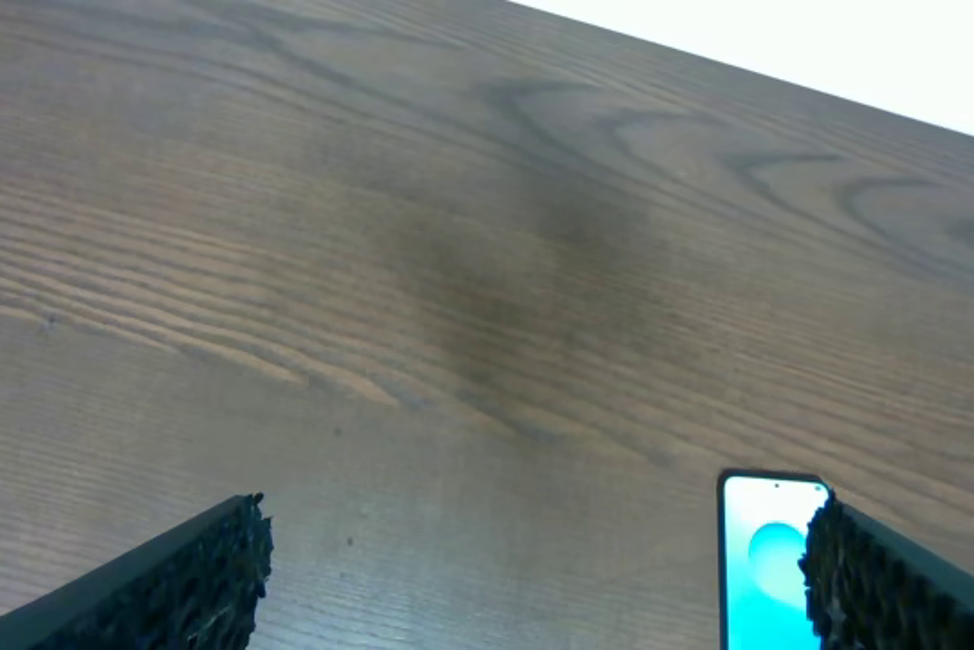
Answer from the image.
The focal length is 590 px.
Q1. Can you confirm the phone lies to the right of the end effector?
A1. yes

